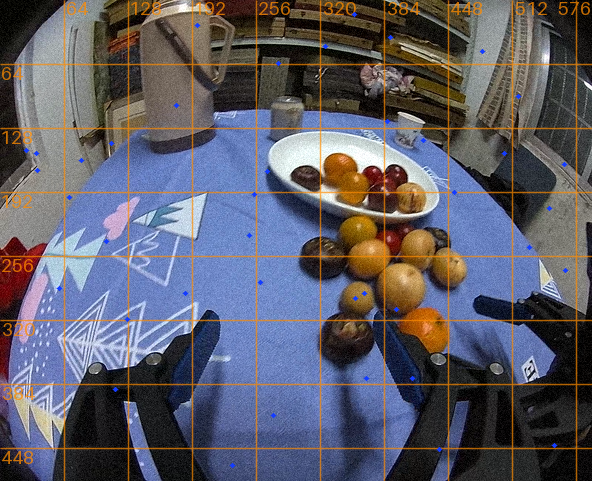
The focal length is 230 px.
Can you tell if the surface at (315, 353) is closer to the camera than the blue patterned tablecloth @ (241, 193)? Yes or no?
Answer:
yes
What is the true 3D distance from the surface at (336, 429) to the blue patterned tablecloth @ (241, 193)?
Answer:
approx. 279mm
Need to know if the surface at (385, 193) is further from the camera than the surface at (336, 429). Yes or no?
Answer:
yes
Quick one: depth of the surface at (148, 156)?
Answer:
approx. 368mm
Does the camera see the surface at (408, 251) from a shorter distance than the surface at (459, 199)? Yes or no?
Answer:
yes
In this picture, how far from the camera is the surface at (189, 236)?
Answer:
approx. 230mm
